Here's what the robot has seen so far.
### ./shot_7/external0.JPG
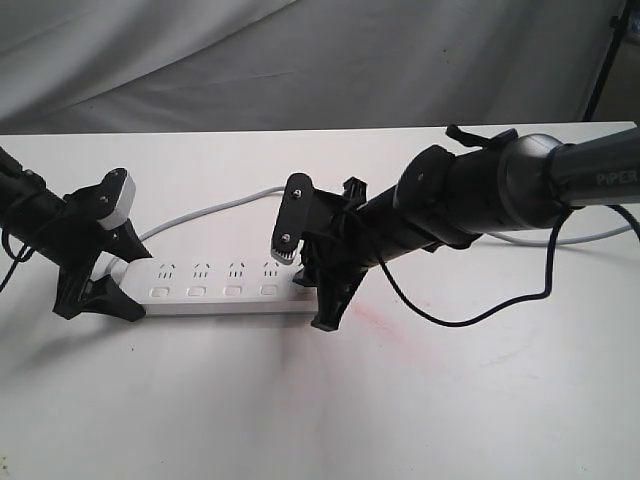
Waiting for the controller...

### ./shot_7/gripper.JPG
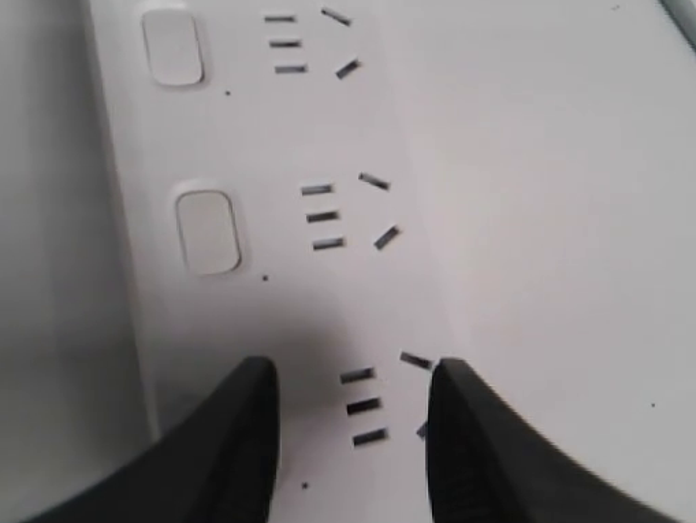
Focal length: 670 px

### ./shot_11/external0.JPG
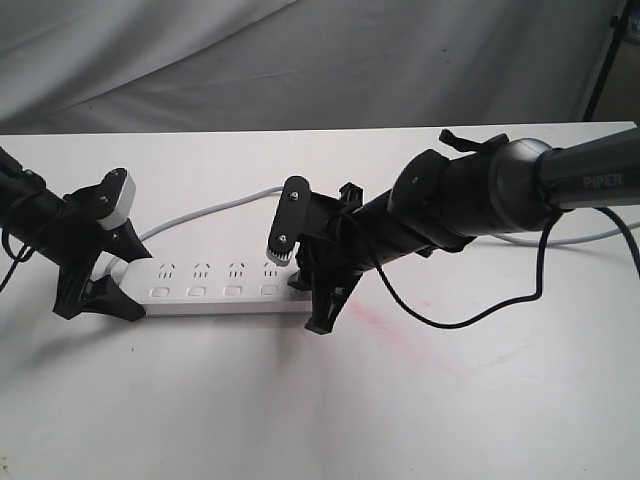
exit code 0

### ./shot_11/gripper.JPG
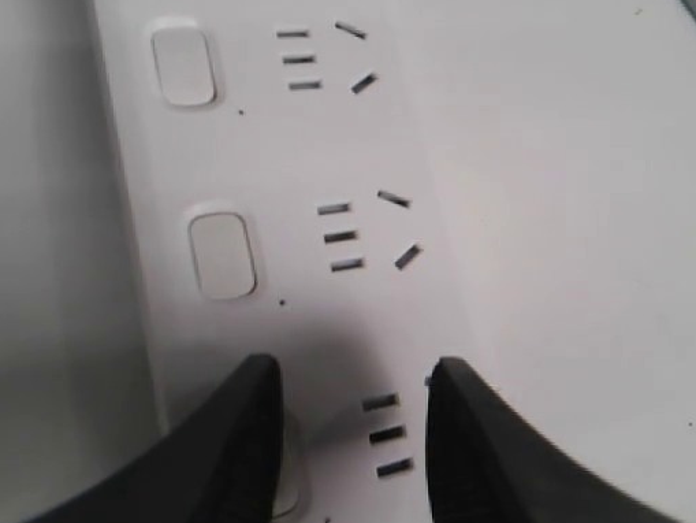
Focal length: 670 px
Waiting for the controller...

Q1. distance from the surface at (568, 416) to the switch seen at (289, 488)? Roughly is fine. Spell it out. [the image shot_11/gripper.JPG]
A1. Three inches.

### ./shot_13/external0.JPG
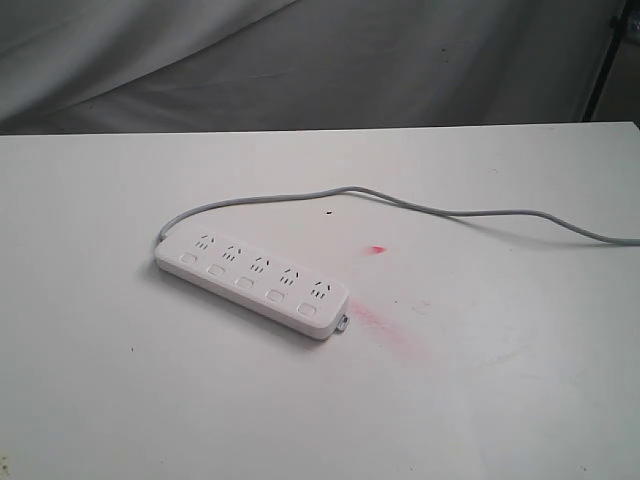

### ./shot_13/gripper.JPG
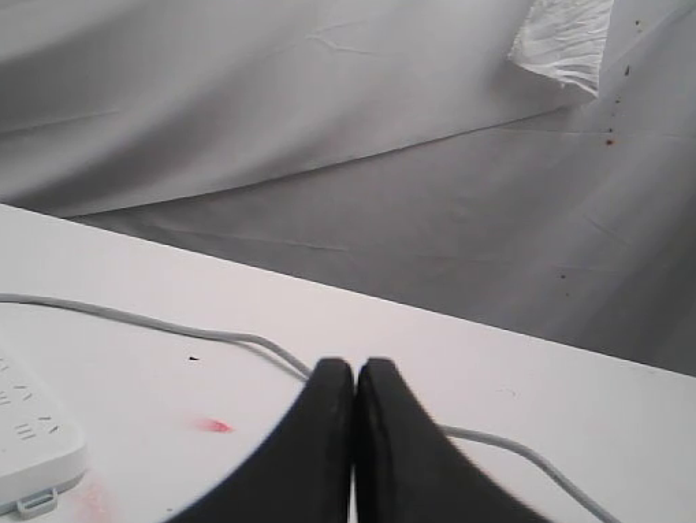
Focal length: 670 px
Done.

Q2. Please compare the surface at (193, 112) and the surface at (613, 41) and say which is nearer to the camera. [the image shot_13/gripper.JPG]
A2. The surface at (613, 41).

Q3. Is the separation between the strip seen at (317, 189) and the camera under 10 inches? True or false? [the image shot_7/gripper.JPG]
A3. True.

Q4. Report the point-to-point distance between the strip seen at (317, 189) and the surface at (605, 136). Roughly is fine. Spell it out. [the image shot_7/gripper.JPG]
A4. Five inches.

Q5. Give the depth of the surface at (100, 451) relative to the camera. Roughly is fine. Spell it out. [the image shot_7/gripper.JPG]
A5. Six inches.

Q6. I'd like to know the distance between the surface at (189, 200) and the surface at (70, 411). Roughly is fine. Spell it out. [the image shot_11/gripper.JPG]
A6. Two inches.

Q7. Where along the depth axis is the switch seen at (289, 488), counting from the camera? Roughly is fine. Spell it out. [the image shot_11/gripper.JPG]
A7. Five inches.

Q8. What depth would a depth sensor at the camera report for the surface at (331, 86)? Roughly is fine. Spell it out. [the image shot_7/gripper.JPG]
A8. Six inches.

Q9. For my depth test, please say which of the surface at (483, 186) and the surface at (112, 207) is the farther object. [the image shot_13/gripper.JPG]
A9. The surface at (112, 207).

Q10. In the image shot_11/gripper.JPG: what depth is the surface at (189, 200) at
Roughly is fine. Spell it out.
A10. Five inches.

